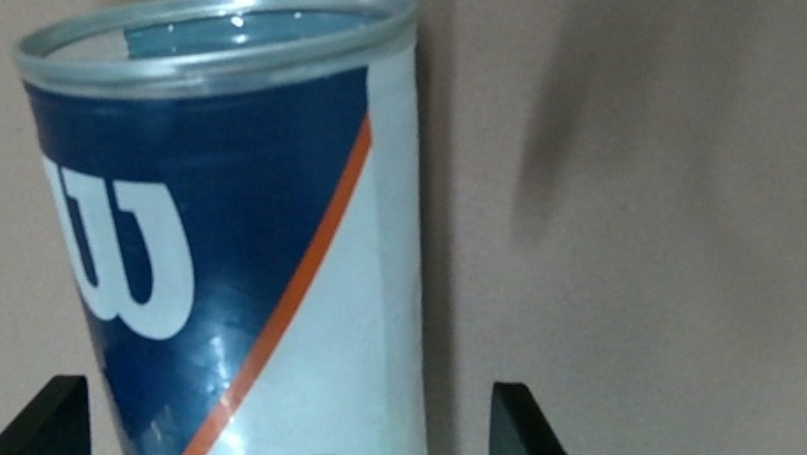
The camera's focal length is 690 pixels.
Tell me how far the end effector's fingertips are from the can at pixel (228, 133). 9.1 cm
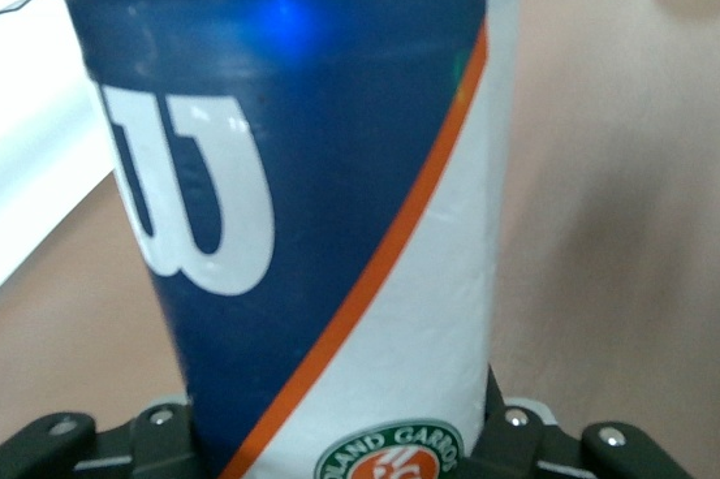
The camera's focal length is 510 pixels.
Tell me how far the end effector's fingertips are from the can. 13.2 cm
